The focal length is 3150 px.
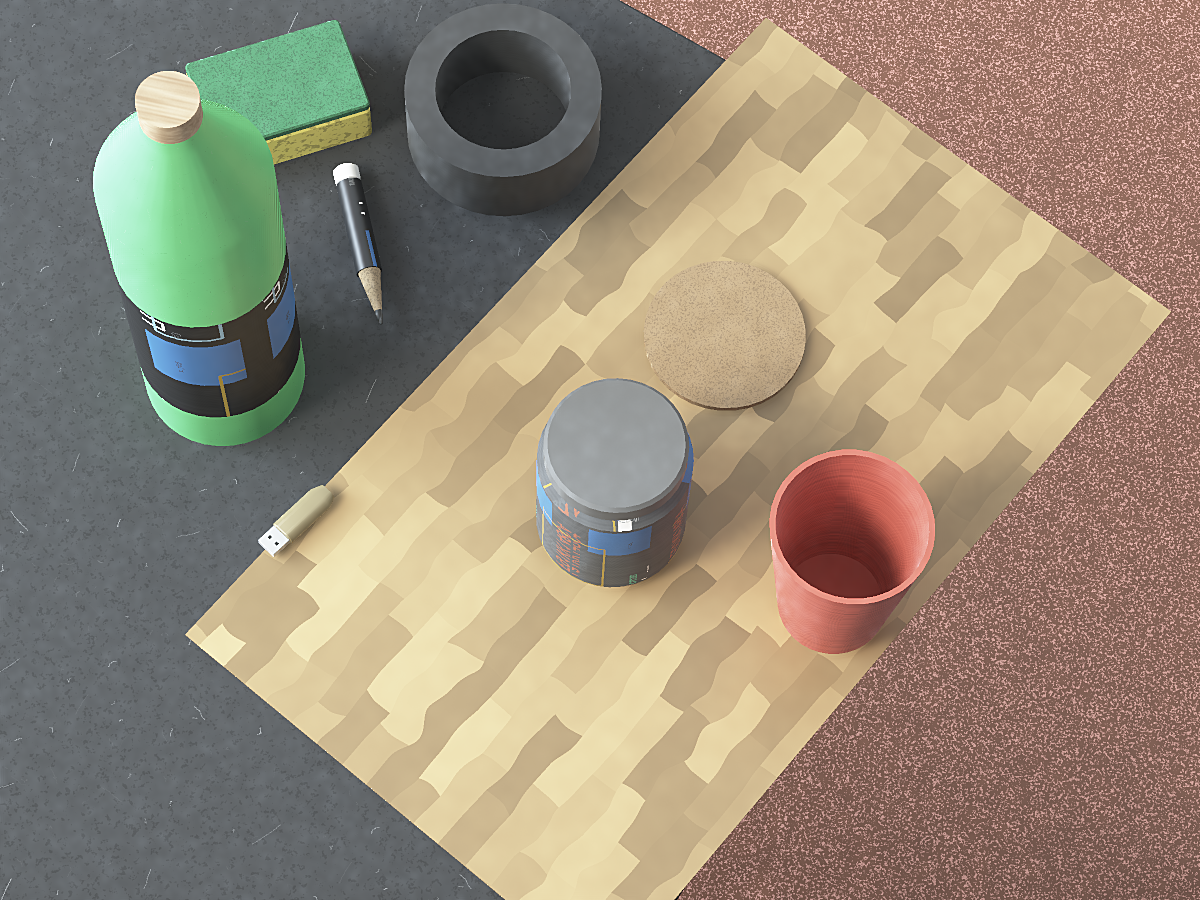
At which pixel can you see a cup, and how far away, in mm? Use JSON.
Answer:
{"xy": [846, 546], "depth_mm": 1697}

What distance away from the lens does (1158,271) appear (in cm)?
266.1

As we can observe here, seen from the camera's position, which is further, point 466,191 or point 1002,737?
point 1002,737

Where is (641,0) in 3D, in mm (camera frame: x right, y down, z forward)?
(36, -392, 2751)

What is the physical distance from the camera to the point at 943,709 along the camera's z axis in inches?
98.74

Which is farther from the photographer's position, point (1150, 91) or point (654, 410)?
point (1150, 91)

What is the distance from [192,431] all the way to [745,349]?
308mm

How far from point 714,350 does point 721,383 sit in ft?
0.067

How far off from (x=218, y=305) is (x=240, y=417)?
14.1 cm

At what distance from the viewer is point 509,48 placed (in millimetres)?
1796

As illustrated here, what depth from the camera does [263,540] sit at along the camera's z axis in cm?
169.8

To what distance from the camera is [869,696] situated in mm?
2511

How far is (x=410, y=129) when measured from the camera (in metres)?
1.766

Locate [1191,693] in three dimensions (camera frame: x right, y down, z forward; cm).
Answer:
(47.2, 19.4, 251.8)

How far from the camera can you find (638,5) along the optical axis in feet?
9.018

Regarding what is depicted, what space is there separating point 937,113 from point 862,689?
1.730 ft

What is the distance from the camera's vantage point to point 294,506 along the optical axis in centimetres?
170.4

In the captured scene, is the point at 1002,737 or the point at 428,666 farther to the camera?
the point at 1002,737
